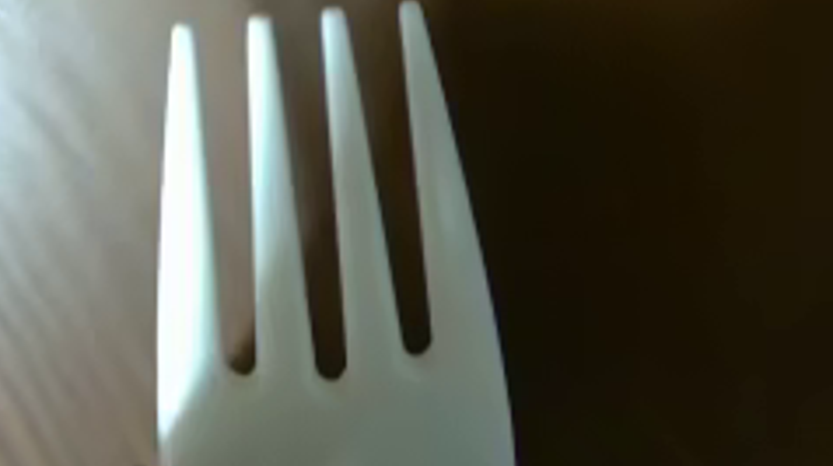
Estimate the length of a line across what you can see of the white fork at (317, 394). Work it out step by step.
Physical size: about 2.5 cm
Edges: (159, 411), (500, 376)
Size in the image = sqrt((500 - 159)^2 + (411 - 376)^2) = 343 px
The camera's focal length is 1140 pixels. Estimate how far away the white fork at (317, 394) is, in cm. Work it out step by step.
Depth = focal length * physical size / size in the image = 1140 * 2.5 / 343 = 8.3 cm
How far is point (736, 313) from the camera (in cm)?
9.5
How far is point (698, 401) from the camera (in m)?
0.098
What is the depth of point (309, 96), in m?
0.087
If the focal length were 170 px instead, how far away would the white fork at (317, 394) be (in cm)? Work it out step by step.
Depth = focal length * physical size / size in the image = 170 * 2.5 / 343 = 1.2 cm
